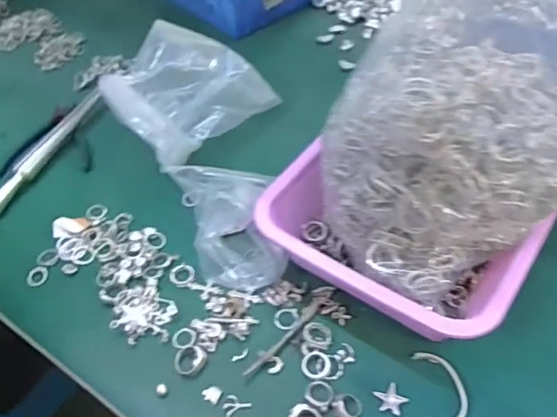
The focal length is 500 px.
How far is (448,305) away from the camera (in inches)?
17.50

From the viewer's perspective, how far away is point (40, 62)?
2.517 feet

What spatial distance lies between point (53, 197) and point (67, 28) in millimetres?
380

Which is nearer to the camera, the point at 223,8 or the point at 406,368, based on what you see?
the point at 406,368

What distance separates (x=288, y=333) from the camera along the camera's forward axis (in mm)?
452

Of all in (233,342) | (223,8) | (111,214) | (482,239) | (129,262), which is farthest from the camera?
(223,8)

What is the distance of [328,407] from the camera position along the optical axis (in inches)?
15.84

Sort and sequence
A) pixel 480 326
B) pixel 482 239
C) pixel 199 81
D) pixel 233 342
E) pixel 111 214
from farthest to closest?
pixel 199 81
pixel 111 214
pixel 233 342
pixel 482 239
pixel 480 326

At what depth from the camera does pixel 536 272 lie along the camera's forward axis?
47.3cm

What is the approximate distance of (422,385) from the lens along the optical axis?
41.7 cm

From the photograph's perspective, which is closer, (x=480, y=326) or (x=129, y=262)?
(x=480, y=326)

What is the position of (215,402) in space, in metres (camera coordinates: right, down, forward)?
(-0.053, 0.163, 0.416)

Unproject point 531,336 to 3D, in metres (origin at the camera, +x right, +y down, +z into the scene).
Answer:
(0.220, 0.112, 0.439)

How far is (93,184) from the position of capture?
1.951 feet

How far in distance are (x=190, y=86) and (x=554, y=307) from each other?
1.513 feet

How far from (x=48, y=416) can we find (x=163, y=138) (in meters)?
0.775

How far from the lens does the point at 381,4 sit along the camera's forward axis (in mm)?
800

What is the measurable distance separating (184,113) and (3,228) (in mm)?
245

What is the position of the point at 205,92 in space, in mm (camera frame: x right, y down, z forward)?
(-91, -143, 619)

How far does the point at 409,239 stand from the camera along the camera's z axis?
41.9 cm

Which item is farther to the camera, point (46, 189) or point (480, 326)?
point (46, 189)

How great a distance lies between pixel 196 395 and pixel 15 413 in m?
0.747

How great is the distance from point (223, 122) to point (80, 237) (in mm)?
217
